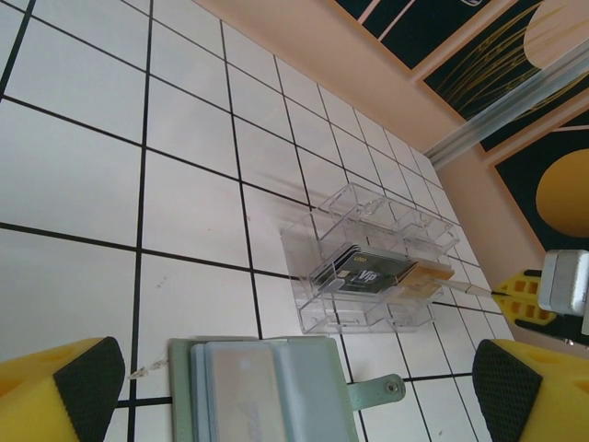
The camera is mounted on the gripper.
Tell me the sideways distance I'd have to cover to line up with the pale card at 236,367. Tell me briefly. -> It comes to 4.1 cm to the left.
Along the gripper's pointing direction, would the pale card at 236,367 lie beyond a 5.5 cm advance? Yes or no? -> yes
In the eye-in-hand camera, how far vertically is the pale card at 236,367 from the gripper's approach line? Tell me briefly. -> I'd say 12.8 cm down.
